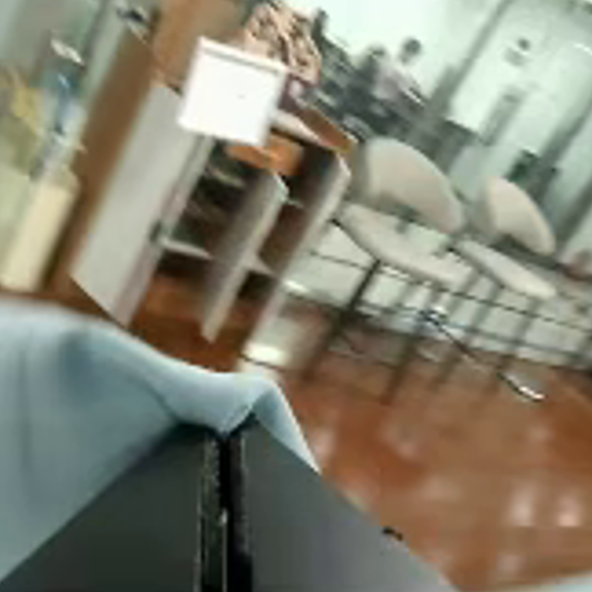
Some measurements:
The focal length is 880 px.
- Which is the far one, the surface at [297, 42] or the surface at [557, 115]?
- The surface at [557, 115]
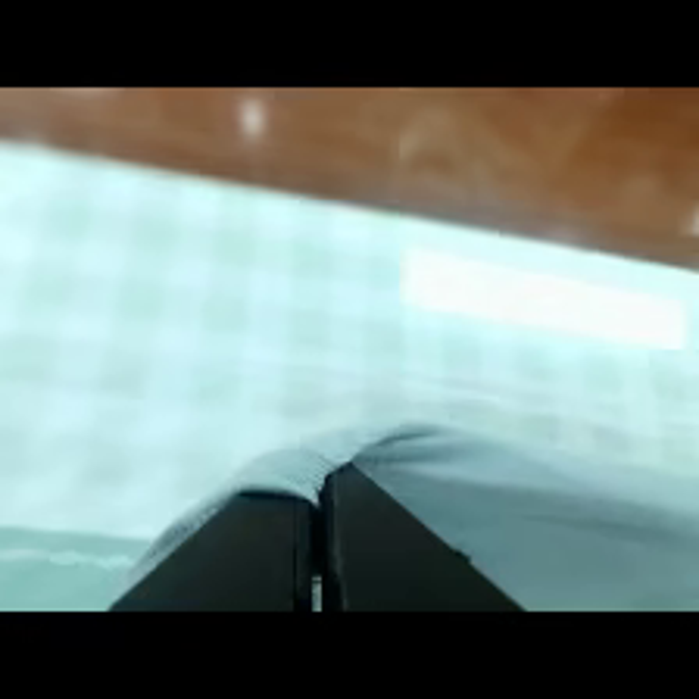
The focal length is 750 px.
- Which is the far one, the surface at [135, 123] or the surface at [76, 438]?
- The surface at [135, 123]
